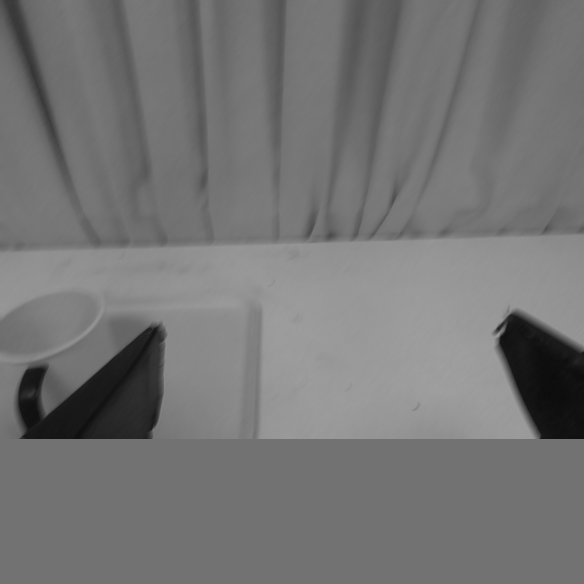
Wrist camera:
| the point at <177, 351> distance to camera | 44.1 centimetres |
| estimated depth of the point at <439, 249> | 61.9 centimetres |
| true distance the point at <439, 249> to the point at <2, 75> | 61.2 centimetres |
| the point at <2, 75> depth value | 47.6 centimetres |
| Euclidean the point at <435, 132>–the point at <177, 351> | 40.5 centimetres |
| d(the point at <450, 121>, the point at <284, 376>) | 36.8 centimetres |
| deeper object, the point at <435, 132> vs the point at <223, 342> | the point at <435, 132> |
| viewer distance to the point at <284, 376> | 41.3 centimetres |
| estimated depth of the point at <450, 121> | 52.8 centimetres |
